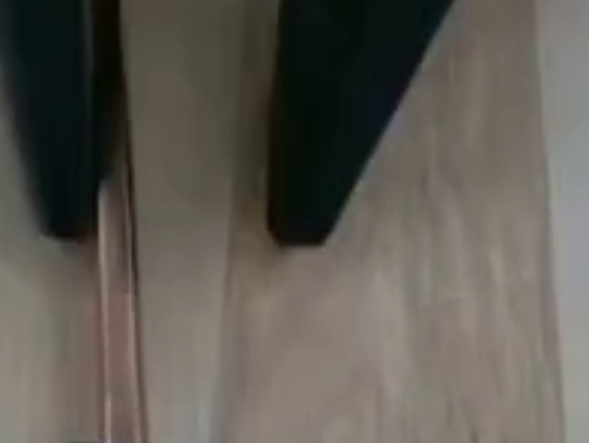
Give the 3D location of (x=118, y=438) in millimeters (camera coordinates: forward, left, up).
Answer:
(104, 19, -24)

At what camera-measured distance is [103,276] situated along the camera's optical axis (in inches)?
4.44

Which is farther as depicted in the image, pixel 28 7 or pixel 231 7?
pixel 231 7

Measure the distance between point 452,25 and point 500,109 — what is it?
0.01 m

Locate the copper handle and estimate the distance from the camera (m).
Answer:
(115, 354), 0.109 m

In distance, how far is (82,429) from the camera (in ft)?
0.34

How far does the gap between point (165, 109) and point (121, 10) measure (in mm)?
16

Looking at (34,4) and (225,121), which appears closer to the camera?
(34,4)

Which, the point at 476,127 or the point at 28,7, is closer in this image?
the point at 28,7

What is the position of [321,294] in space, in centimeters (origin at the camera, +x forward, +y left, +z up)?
(11.7, -0.3, -0.9)

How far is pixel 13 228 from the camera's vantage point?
11.2 cm

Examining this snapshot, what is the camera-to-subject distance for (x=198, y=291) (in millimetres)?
114

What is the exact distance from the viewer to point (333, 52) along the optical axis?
115 mm

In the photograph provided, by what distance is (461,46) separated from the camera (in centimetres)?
14.3

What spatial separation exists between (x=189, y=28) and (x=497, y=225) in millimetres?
46

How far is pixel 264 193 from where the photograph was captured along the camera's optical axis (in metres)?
0.12

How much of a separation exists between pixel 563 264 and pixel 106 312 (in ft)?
0.18

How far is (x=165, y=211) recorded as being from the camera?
119mm
